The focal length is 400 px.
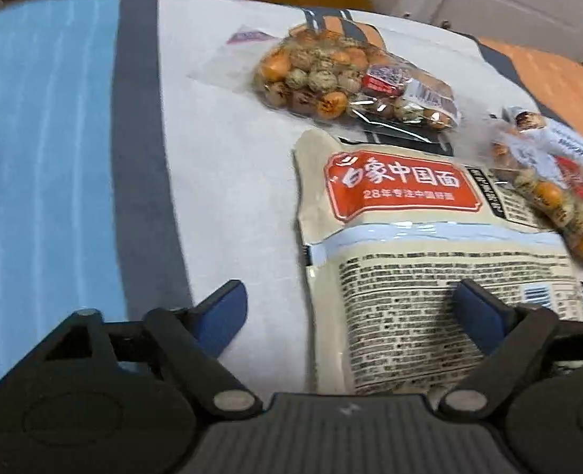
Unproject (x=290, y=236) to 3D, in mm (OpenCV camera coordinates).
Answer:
(0, 0, 201)

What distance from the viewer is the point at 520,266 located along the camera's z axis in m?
0.166

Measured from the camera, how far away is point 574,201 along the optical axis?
0.198 meters

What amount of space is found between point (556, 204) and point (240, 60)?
0.753ft

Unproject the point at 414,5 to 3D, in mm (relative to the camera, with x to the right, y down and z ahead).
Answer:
(372, -724, 1049)

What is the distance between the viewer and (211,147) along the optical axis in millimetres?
219

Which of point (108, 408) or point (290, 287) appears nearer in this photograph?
point (108, 408)

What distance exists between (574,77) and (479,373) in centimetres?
48.4

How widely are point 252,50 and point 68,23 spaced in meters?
0.156

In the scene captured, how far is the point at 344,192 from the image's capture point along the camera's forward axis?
18.0 centimetres

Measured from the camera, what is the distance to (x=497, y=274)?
0.160 metres

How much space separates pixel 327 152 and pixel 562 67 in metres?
0.407

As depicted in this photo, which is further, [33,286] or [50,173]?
[50,173]

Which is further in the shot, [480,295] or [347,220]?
[347,220]

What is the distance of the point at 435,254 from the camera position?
160 millimetres

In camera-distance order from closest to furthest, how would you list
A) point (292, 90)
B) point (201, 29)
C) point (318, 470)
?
point (318, 470) → point (292, 90) → point (201, 29)

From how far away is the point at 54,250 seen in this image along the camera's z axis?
0.568 ft

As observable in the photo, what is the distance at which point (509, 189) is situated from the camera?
203 mm

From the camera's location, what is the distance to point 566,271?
0.177m

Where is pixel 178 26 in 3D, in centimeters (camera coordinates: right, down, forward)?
(-9.1, -15.6, 26.5)

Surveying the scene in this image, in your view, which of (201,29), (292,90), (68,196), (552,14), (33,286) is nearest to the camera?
(33,286)

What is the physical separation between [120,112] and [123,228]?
0.079m

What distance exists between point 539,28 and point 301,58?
1441mm
